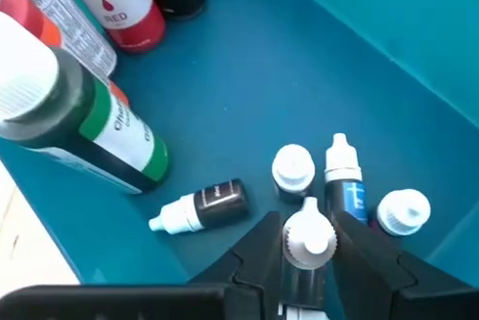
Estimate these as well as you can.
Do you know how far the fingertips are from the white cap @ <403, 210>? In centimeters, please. 3.7 cm
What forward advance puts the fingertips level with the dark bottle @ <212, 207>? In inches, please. 1.4 in
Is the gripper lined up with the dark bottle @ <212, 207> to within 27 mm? No
